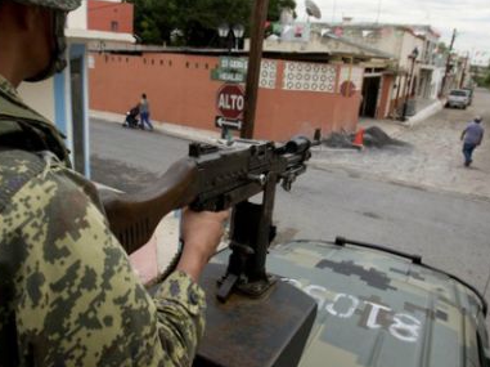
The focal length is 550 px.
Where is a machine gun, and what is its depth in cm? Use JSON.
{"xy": [217, 193], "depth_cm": 171.5}
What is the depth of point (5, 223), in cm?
115.5
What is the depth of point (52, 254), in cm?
115.7
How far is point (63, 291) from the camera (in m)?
1.161
